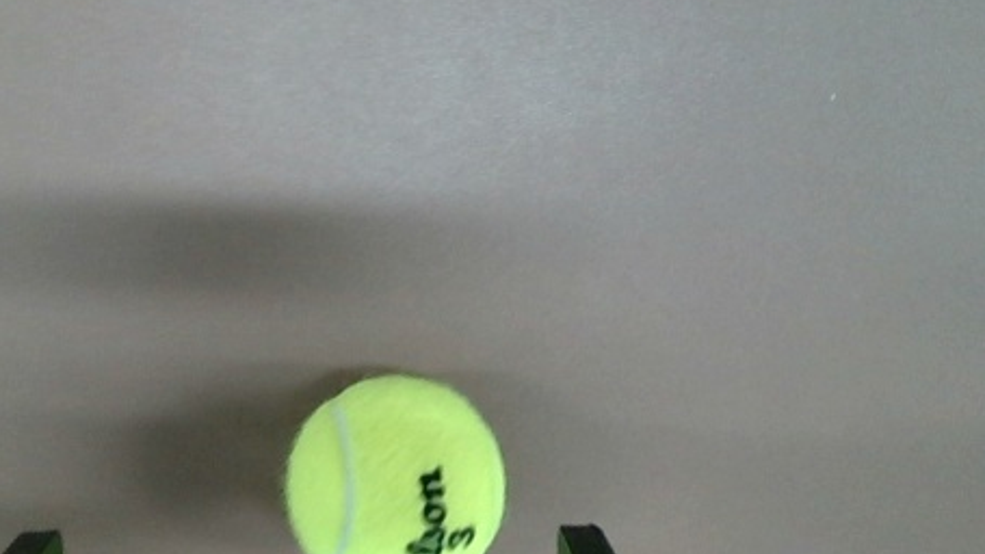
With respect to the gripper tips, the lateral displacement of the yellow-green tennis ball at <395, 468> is 1.9 cm right.
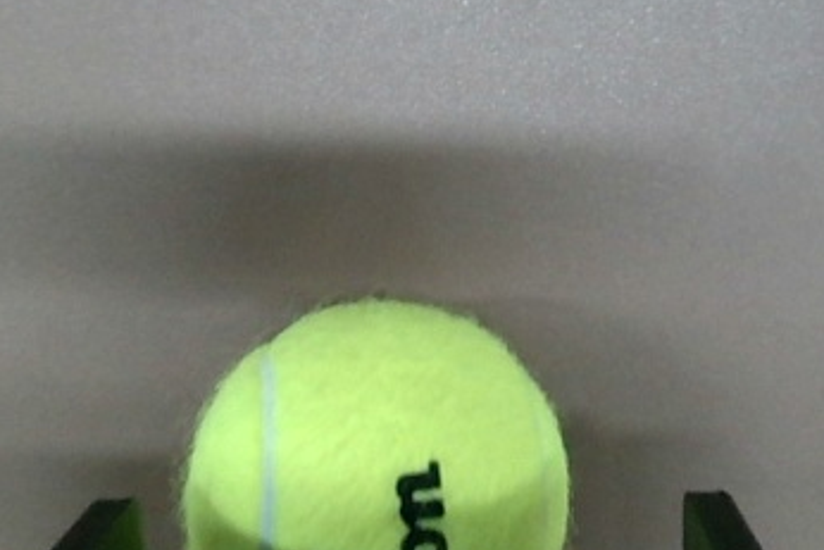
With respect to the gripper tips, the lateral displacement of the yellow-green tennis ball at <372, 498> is 0.5 cm left.
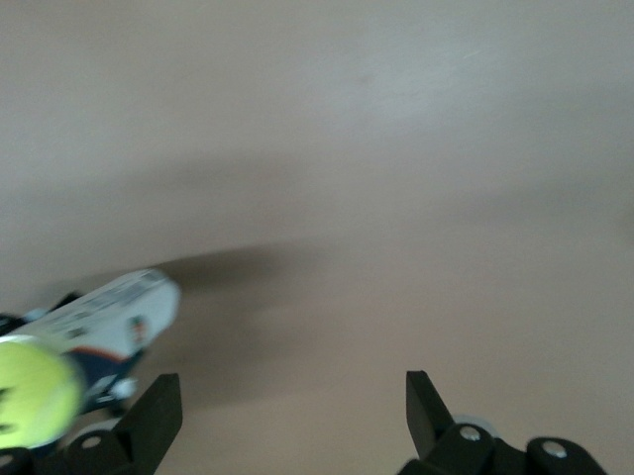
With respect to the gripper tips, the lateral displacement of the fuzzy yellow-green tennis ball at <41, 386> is 16.6 cm left.
